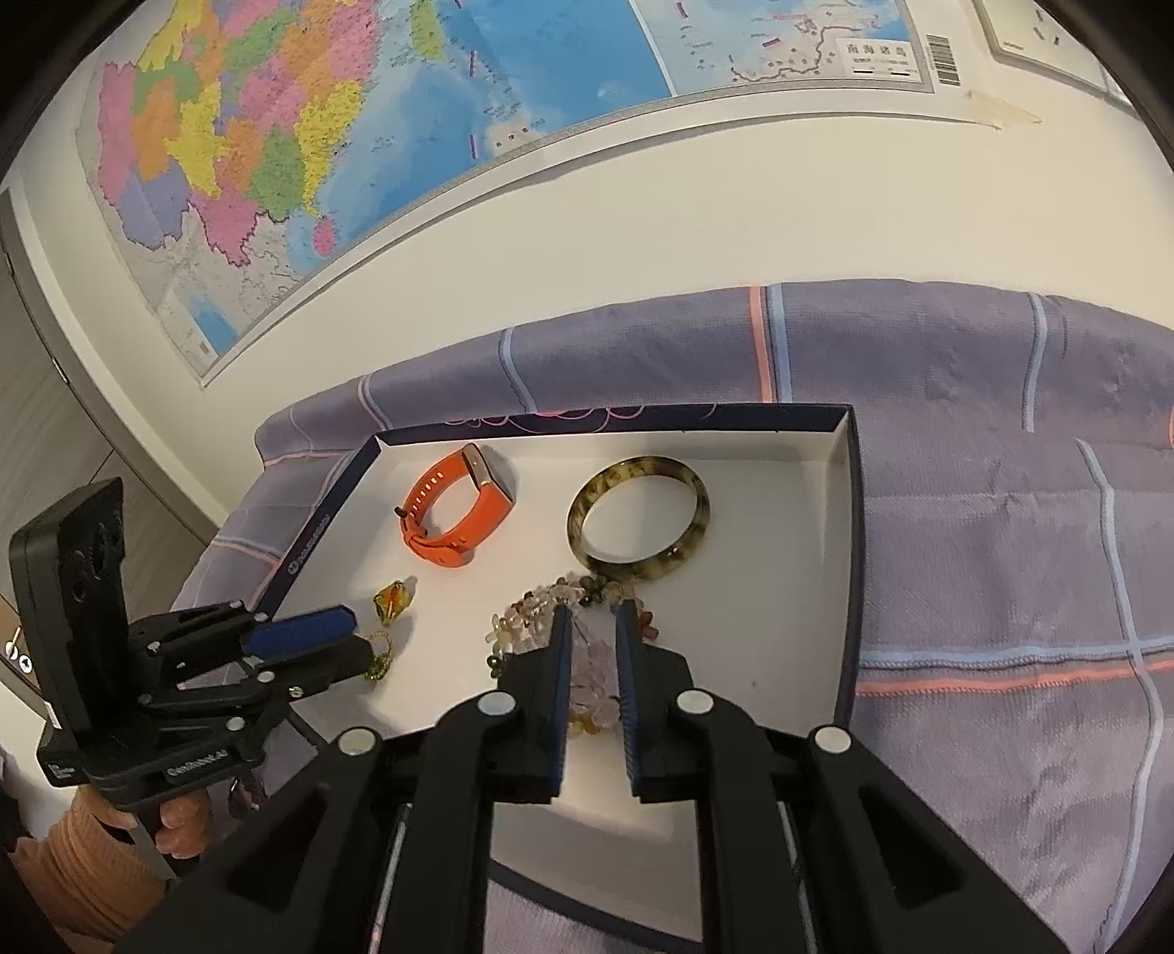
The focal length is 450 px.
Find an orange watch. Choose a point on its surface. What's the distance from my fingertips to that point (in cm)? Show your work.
Where the fingertips would meet: pixel (593, 631), depth ~ 12.9 cm
Orange watch: pixel (450, 548), depth ~ 20.7 cm
Ahead = object depth - fingertip depth = 20.7 - 12.9 = 7.8 cm
Right of the fingertips ~ -6.8 cm
Down from the fingertips ~ -1.7 cm
Straight-line distance = sqrt(ahead**2 + right**2 + down**2) = sqrt(7.8**2 + (-6.8)**2 + (-1.7)**2) = 10.5 cm
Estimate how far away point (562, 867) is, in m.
0.112
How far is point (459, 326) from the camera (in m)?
0.309
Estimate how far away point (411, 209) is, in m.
0.236
